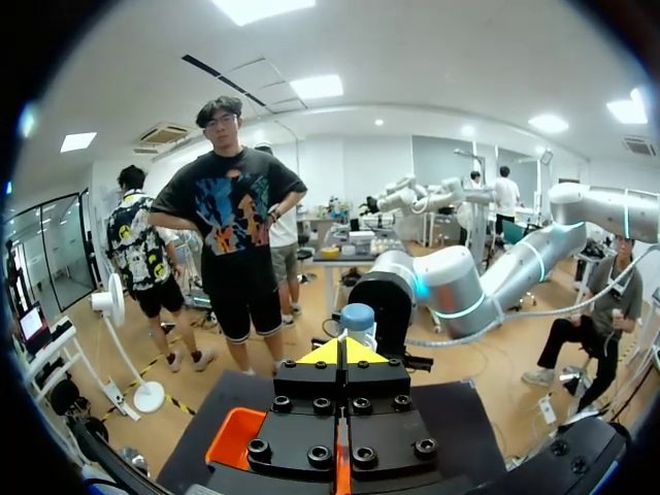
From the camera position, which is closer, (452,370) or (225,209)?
(225,209)

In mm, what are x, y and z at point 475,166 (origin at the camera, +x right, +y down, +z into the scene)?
(3296, -2224, 4242)

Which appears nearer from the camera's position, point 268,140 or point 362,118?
point 362,118

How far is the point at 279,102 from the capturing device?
8.267 feet

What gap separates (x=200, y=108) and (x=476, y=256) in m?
3.885

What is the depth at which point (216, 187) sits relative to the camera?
2.457 feet

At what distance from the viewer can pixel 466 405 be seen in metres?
0.368

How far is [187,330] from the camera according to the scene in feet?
4.266

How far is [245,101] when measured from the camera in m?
2.228

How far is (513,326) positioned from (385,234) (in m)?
1.661

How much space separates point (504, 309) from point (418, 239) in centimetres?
475.5

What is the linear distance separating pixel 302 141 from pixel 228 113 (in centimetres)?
439.3

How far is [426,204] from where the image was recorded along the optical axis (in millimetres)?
1332

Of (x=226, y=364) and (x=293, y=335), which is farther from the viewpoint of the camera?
(x=293, y=335)

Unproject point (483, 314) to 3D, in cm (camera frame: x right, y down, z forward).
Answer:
(24.8, 9.7, 31.4)

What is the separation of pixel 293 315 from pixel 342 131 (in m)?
3.836

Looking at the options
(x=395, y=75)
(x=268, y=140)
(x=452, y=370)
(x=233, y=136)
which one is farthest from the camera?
(x=268, y=140)

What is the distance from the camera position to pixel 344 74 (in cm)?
188.5

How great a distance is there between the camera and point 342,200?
15.534ft

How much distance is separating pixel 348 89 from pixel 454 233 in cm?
341.3

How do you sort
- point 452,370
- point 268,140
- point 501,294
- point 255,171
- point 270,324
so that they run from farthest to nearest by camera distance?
point 268,140 → point 452,370 → point 270,324 → point 255,171 → point 501,294

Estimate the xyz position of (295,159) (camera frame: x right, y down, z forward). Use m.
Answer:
(-1.027, -2.276, 4.618)

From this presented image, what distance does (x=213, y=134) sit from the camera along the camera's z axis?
65.3cm
